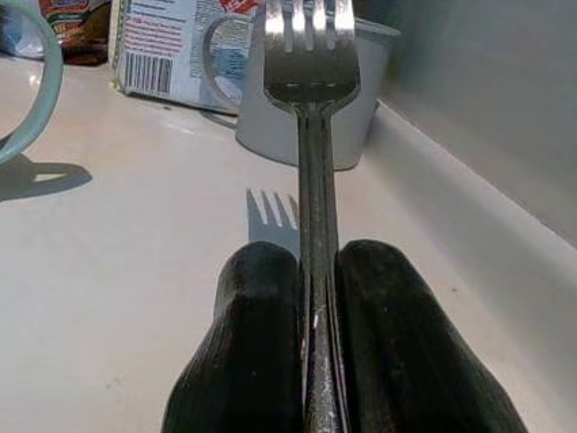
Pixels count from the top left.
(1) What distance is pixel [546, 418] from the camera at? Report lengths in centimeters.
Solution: 14 cm
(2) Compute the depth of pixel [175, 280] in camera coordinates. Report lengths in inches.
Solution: 7 in
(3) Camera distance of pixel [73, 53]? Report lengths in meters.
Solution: 0.42 m
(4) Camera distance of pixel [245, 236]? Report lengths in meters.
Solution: 0.21 m
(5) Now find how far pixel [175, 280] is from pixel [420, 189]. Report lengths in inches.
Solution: 6 in
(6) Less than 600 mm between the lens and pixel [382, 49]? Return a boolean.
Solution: true
